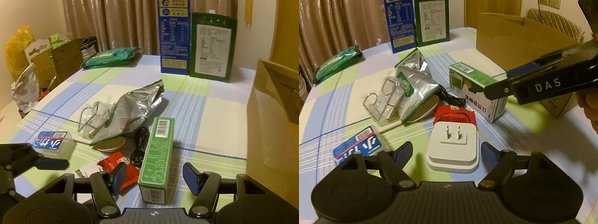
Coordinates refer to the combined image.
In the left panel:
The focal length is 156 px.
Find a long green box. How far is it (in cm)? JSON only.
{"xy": [156, 159], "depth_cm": 17.4}
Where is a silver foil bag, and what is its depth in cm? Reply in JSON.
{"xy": [131, 111], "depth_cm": 26.2}
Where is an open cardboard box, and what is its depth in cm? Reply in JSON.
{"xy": [283, 130], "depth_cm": 10.4}
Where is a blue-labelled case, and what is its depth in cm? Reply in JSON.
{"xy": [53, 143], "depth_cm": 23.1}
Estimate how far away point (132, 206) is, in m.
0.184
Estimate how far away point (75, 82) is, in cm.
47.2
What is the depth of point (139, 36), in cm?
124.3
